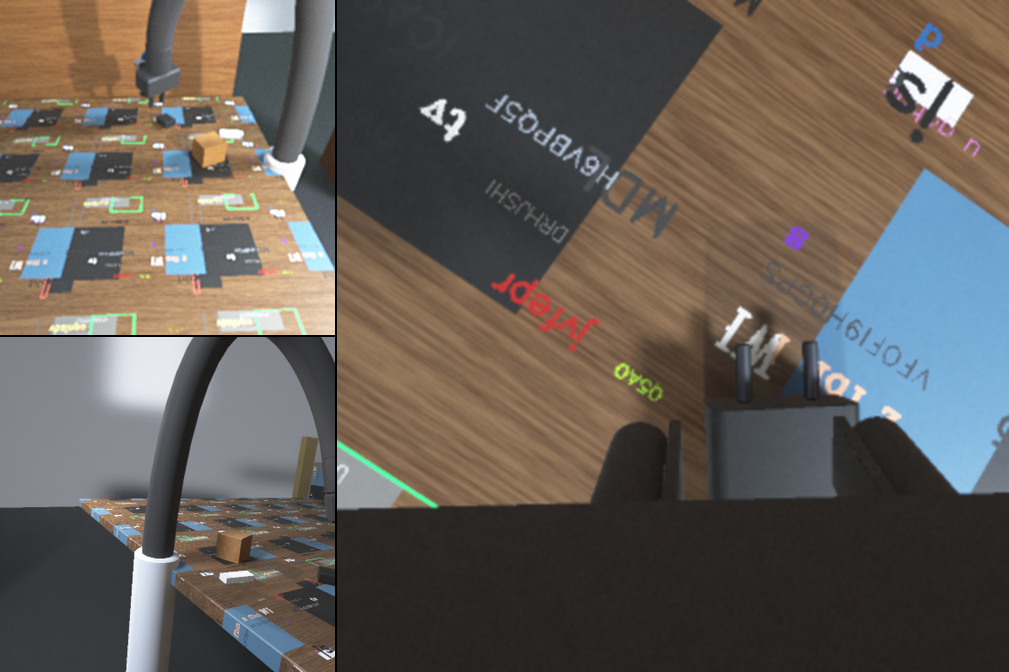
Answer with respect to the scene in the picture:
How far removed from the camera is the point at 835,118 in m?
0.16

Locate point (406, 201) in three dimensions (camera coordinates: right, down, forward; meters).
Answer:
(-0.075, -0.038, 0.156)

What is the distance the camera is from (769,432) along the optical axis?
14.0 centimetres

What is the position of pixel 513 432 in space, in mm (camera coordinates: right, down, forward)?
(-44, 26, 159)

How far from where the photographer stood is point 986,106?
0.536ft

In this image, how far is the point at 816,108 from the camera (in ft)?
0.53

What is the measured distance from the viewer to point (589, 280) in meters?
0.16

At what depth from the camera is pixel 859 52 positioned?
161 millimetres

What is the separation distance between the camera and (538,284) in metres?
0.16

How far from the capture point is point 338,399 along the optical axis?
156 millimetres

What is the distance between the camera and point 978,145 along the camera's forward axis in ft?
0.54
